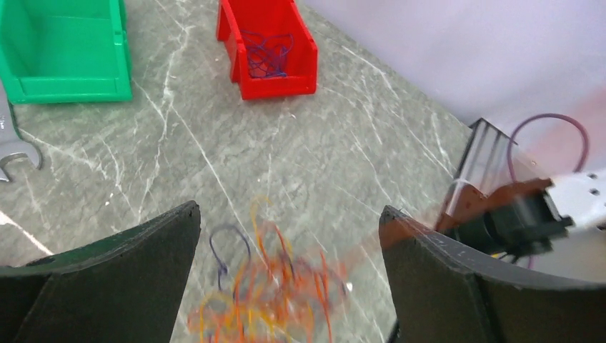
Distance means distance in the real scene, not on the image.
range the spot at pixel (208, 79) to the spot at pixel (80, 174): 21.7 centimeters
further back: the spot at pixel (408, 79) or the spot at pixel (554, 86): the spot at pixel (408, 79)
the spot at pixel (53, 34) to the spot at pixel (554, 86) straight line: 78.8 centimeters
larger camera distance the spot at pixel (53, 34) or the spot at pixel (425, 240): the spot at pixel (53, 34)
distance between the spot at pixel (408, 79) and the spot at pixel (425, 240): 61.5 centimeters
measured depth of the spot at pixel (208, 79): 47.0 centimeters
deeper of the spot at pixel (57, 276) and the spot at pixel (80, 174): the spot at pixel (80, 174)
